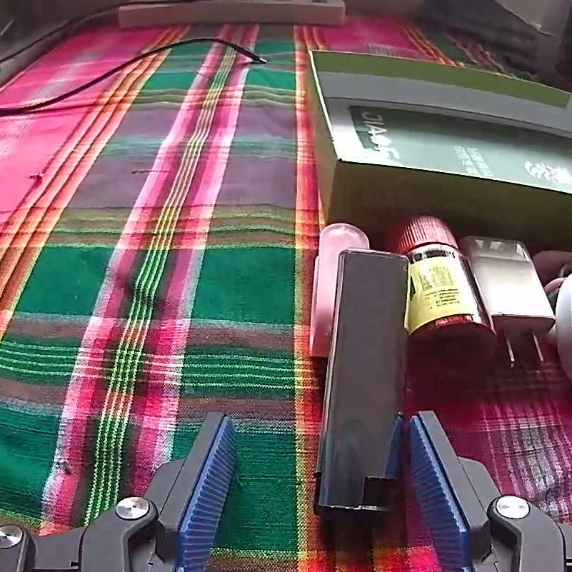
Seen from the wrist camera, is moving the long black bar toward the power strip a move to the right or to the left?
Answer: left
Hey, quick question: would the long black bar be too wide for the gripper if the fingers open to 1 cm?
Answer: yep
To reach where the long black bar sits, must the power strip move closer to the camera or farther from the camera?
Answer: closer
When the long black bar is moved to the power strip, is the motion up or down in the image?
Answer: up
